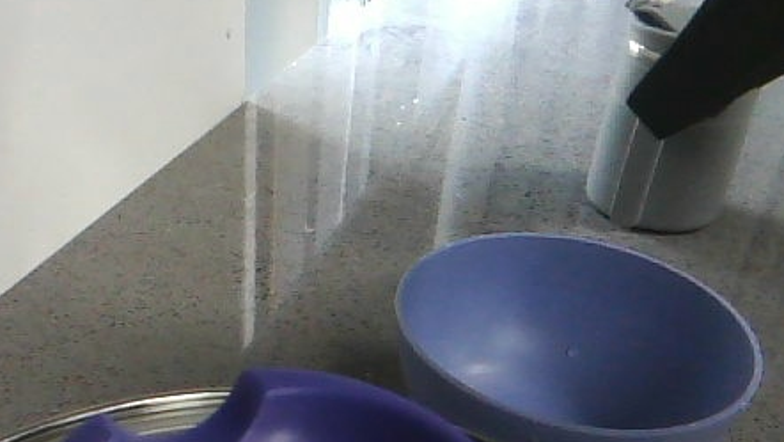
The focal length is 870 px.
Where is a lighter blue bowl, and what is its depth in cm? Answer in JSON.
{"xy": [575, 352], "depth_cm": 43.0}
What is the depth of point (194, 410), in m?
0.190
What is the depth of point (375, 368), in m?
0.447
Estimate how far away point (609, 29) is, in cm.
94.5
